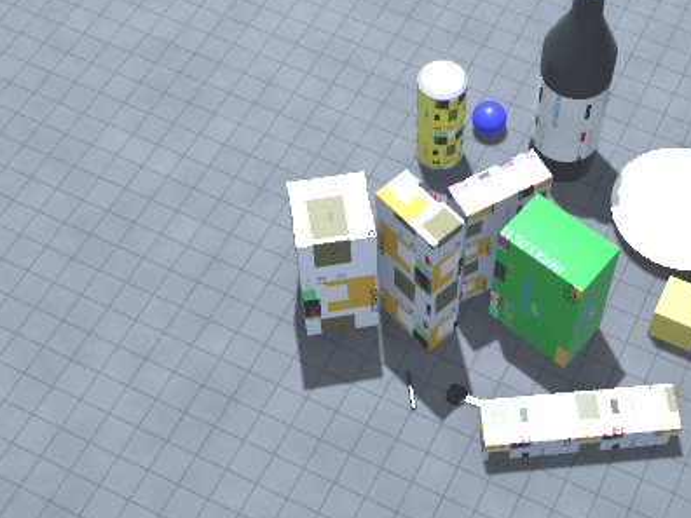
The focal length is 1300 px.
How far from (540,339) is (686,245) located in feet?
0.686

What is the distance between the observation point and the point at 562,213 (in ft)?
4.007

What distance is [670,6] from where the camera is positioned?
1559mm

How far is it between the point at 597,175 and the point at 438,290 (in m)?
0.305

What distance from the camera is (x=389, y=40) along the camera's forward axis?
5.061 feet

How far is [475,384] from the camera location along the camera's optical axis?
1306mm

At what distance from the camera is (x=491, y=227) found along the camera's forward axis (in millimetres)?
1252

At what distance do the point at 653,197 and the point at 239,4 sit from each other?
0.554 metres

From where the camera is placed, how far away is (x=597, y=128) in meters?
1.362

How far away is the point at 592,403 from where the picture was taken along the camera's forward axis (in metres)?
1.250

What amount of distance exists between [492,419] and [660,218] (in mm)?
319

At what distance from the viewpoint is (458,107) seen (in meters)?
1.350

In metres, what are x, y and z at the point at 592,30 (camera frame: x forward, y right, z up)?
(1.240, 0.240, 0.222)

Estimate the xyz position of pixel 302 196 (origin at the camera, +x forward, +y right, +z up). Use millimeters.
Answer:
(1222, -40, 59)

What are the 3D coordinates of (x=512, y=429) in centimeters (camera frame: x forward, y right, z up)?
(123.9, 15.9, -16.3)

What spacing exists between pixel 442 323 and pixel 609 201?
26.0 centimetres

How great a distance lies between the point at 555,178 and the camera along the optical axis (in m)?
1.425
